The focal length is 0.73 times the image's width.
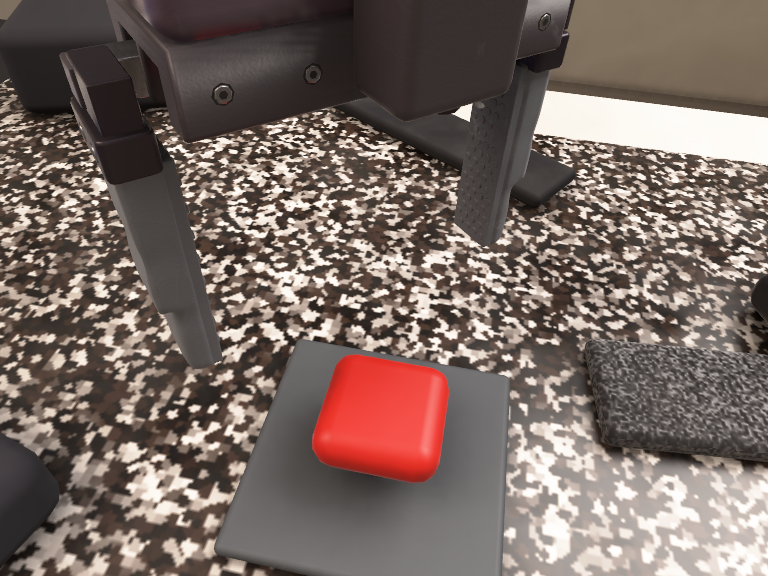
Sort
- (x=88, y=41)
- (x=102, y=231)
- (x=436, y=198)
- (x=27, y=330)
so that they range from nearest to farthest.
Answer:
1. (x=27, y=330)
2. (x=102, y=231)
3. (x=436, y=198)
4. (x=88, y=41)

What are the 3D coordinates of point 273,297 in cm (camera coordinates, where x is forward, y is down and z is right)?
(29.1, 0.5, -5.7)

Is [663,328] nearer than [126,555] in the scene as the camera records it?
No

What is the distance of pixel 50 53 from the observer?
383mm

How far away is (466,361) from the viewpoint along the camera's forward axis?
10.47 inches

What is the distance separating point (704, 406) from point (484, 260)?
0.425 ft

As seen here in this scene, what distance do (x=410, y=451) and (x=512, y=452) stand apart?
0.212 feet

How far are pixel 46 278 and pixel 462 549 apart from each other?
24.4 centimetres

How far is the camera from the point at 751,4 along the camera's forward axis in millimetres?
2074

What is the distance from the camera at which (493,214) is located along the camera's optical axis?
221 millimetres

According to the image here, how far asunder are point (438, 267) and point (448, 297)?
0.077 ft

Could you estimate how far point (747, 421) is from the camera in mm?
237

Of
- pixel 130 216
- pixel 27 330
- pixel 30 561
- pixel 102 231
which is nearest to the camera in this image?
pixel 130 216

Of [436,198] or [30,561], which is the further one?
[436,198]

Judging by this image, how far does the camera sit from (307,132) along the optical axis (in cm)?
41.3

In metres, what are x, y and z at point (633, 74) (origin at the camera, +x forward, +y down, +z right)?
(2.319, -0.875, 1.022)

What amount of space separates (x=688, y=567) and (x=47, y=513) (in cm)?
22.8

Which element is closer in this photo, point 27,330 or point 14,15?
point 27,330

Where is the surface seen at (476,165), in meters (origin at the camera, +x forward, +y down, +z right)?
(0.216, -0.047, 0.035)

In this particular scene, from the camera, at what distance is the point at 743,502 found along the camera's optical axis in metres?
0.22

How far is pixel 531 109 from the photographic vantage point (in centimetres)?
19.3

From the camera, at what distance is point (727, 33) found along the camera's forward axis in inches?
84.75

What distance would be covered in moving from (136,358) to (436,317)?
143 millimetres
